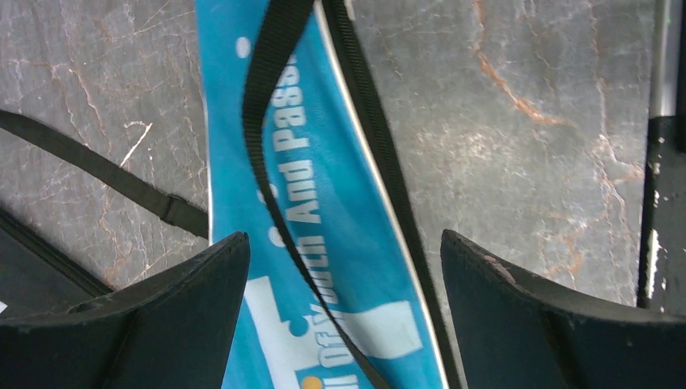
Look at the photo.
What is the distance that the fingertips are from the black strap seen at x=179, y=214?
Options: 36.7 cm | 4.8 cm | 18.6 cm | 9.5 cm
18.6 cm

